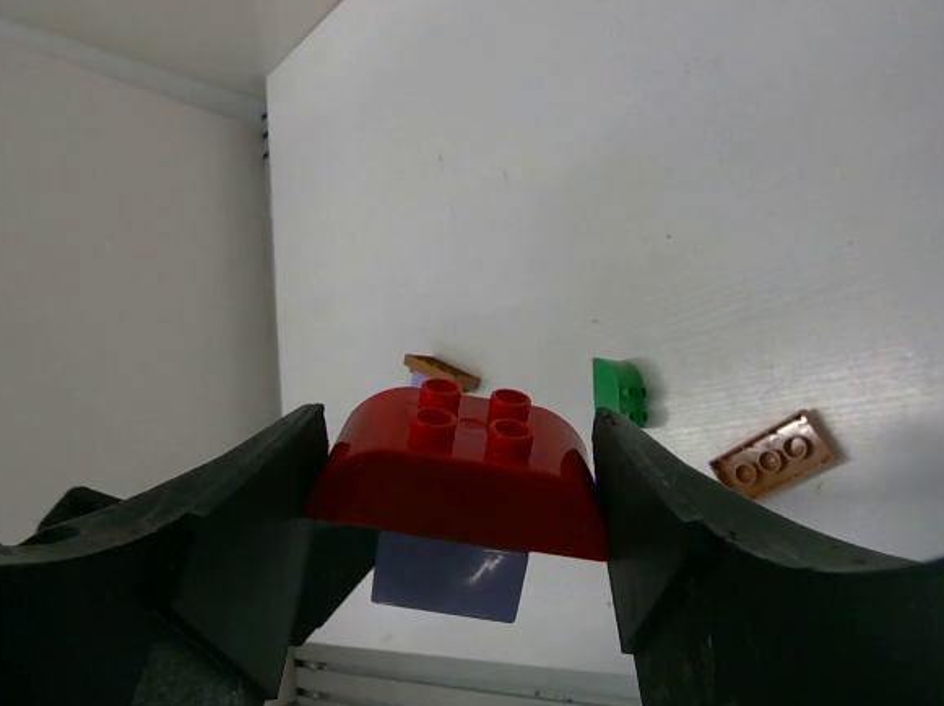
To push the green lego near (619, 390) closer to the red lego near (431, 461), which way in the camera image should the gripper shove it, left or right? Left.
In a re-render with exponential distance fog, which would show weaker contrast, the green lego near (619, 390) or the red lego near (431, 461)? The green lego.
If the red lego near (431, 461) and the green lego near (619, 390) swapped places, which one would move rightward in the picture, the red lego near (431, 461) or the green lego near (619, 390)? The red lego.
